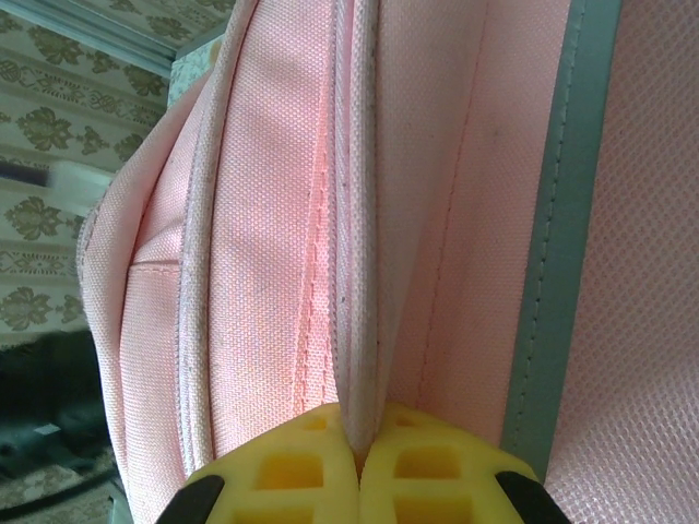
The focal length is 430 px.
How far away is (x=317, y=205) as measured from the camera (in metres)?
0.095

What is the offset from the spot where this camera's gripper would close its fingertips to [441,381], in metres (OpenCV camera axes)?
(0.018, -0.009, 0.000)

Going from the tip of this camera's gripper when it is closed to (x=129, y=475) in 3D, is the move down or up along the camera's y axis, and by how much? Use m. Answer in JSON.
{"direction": "down", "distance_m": 0.026}

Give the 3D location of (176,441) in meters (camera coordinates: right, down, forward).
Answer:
(-0.047, 0.048, 0.112)

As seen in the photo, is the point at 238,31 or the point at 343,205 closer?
the point at 343,205

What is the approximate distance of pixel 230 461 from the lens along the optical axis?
0.067 meters

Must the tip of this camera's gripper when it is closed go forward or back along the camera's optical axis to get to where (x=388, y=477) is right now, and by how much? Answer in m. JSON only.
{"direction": "back", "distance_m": 0.031}

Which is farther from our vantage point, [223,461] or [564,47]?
[564,47]

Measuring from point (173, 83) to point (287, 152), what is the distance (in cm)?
74.5

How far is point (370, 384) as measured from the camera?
7.4cm

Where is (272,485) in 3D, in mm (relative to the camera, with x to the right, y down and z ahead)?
(-13, 35, 66)

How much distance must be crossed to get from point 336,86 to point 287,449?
0.065 metres

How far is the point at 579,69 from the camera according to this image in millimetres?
89

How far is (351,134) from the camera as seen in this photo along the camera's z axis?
0.254 feet

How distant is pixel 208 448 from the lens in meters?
0.101

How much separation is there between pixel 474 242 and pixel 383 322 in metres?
0.034

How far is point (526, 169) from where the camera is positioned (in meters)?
0.092

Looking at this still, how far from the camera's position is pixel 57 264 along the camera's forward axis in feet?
2.244

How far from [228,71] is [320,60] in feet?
0.079

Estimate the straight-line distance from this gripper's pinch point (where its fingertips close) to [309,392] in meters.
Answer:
0.013

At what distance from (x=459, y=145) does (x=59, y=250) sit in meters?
0.776

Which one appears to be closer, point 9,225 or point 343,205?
point 343,205

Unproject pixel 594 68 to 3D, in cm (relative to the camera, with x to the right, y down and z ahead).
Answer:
(5.0, -4.0, 8.7)

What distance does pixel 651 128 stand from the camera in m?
0.089

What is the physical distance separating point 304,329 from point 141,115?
82.0 centimetres

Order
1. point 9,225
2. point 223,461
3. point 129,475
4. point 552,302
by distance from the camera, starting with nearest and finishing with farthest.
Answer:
point 223,461 → point 552,302 → point 129,475 → point 9,225

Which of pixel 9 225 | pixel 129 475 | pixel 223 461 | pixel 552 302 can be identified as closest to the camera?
pixel 223 461
